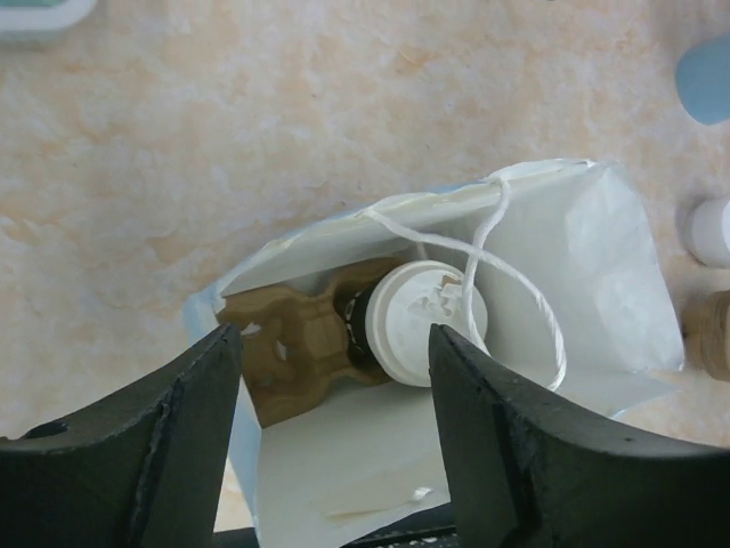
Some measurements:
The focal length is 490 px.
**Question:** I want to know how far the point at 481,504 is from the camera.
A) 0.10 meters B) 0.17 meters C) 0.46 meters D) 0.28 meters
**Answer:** A) 0.10 meters

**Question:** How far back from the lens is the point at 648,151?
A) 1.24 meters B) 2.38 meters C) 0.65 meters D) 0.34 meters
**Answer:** C) 0.65 meters

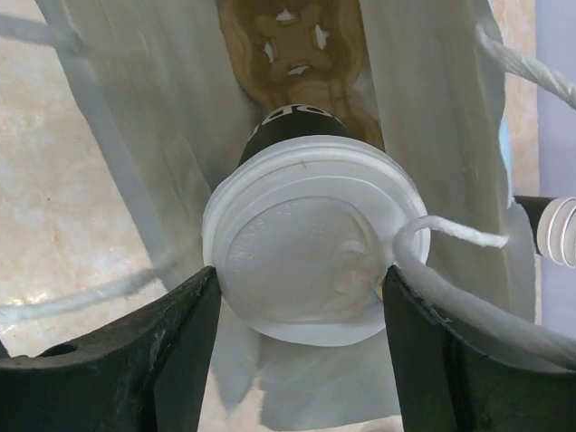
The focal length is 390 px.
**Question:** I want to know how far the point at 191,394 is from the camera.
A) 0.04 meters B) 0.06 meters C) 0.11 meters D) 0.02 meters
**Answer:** C) 0.11 meters

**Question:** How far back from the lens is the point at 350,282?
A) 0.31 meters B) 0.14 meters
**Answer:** B) 0.14 meters

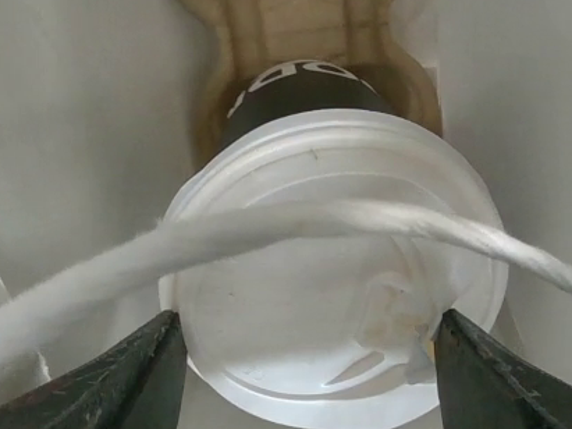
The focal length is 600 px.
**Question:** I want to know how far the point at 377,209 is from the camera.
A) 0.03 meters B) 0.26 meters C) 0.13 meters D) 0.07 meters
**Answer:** C) 0.13 meters

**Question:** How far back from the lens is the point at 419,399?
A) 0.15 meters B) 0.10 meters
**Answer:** A) 0.15 meters

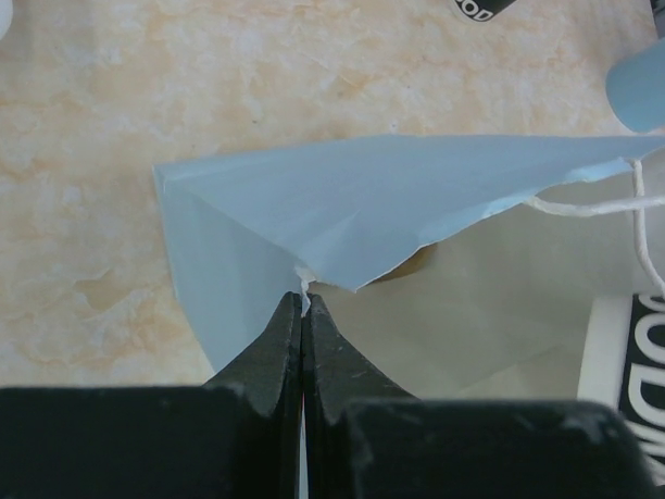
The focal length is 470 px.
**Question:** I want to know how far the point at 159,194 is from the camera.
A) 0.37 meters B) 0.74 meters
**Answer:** A) 0.37 meters

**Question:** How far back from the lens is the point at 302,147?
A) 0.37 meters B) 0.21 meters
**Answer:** A) 0.37 meters

